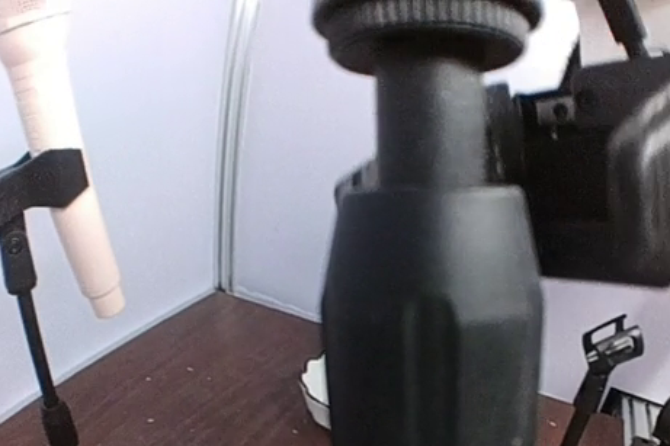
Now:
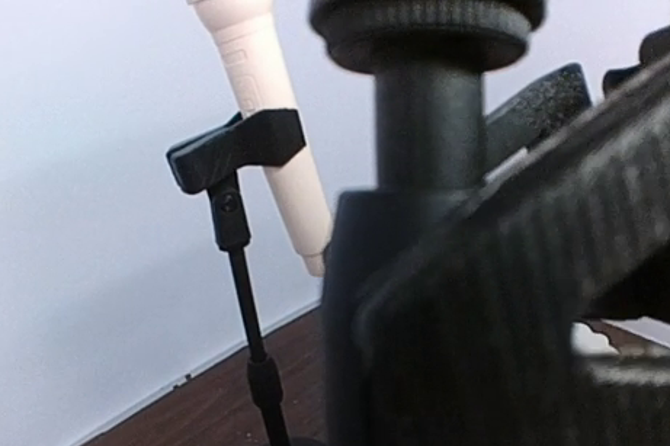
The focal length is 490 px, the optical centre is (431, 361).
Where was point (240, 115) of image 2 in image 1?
[29, 154]
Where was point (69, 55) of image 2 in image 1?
out of view
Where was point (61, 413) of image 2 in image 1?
out of view
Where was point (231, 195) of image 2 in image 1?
[18, 237]
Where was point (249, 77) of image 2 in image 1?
[38, 116]
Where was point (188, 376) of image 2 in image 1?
out of view
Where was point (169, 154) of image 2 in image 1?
out of view
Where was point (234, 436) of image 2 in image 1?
out of view
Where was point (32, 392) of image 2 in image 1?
out of view
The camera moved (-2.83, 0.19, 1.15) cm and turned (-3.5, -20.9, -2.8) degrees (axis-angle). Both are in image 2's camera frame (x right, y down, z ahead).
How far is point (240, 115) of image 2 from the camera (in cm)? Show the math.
In image 1: (29, 154)
Lens distortion: too large to triangulate
Depth ~ 25.2 cm
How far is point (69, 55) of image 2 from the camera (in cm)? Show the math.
In image 1: out of view, so can't triangulate
Depth ~ 32.4 cm
